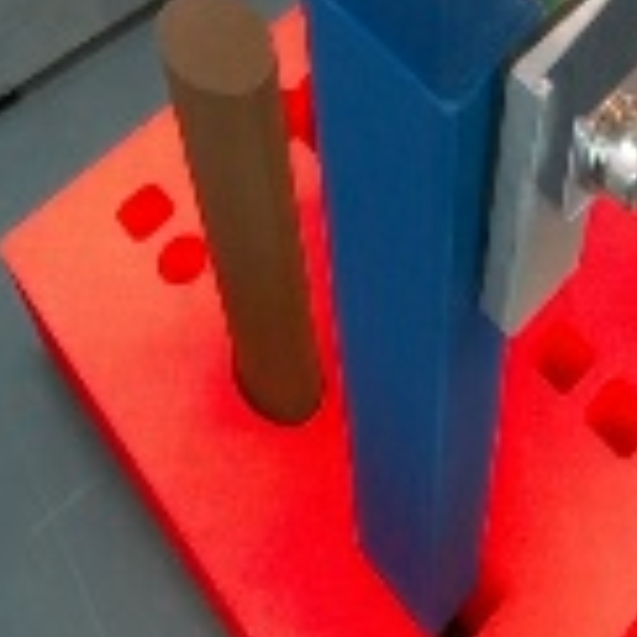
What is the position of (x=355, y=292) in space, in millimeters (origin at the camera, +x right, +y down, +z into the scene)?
(8, -4, 172)

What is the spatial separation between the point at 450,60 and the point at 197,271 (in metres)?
0.210

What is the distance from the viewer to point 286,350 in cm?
24.6

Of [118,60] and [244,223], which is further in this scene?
[118,60]

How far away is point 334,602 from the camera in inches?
9.39

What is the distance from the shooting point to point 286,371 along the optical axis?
0.829 feet

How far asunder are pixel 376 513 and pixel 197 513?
0.200 feet

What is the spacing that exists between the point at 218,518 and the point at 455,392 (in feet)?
0.369

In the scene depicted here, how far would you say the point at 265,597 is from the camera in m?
0.242

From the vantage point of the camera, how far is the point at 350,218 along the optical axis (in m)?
0.159

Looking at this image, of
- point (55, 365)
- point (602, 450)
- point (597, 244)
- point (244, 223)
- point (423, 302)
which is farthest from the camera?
point (55, 365)

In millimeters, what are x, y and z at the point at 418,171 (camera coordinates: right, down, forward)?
(16, -18, 132)

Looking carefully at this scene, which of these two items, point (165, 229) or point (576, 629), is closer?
point (576, 629)

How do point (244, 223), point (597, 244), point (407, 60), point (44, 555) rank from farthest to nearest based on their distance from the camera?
point (44, 555) > point (597, 244) > point (244, 223) > point (407, 60)

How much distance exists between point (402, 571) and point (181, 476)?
7.7 cm

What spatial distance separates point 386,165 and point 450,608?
124 mm

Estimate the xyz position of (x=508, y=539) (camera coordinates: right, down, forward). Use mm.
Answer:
(57, 49, 241)

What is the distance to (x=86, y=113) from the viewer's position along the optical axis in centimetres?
42.3

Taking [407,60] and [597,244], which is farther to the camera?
[597,244]

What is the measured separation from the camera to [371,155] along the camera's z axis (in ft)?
0.467

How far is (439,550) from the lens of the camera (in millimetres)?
209

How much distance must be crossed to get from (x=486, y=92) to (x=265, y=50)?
0.280 feet

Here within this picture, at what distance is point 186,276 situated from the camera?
0.323 meters
